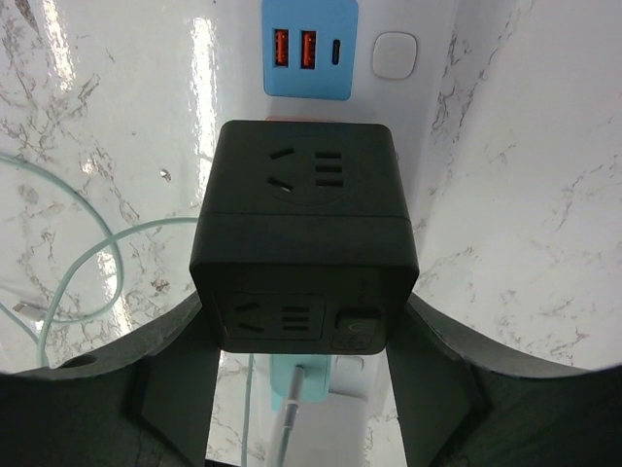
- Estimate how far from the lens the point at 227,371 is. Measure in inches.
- About 11.7 in from the camera.
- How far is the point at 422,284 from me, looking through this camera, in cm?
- The camera is 22.3 cm from the point at 422,284.
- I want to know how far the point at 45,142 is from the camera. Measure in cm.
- Somewhere near 21.0 cm.
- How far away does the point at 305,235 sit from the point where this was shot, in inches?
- I'd say 4.0 in.
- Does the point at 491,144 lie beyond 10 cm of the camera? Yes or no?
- Yes.
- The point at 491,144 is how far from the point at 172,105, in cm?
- Best guess: 15.4 cm.
